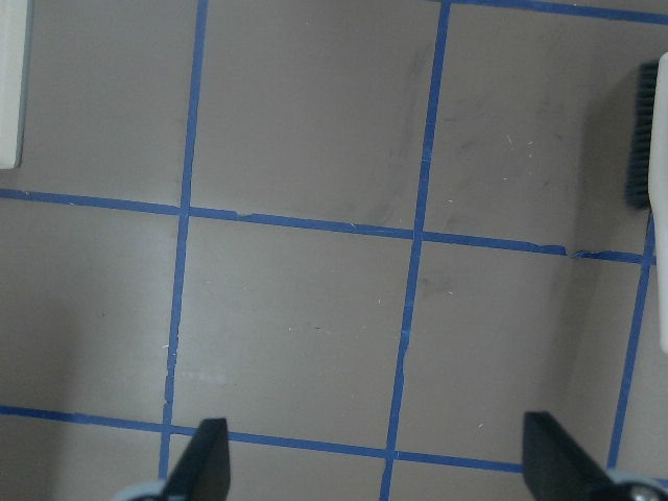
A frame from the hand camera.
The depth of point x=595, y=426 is 51.3 cm.
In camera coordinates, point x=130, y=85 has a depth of 49.3 cm.
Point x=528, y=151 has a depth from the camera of 49.0 cm.
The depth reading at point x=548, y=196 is 49.3 cm.
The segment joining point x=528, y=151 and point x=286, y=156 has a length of 24.5 cm.
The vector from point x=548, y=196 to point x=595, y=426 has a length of 25.0 cm.
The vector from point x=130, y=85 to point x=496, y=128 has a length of 37.3 cm.
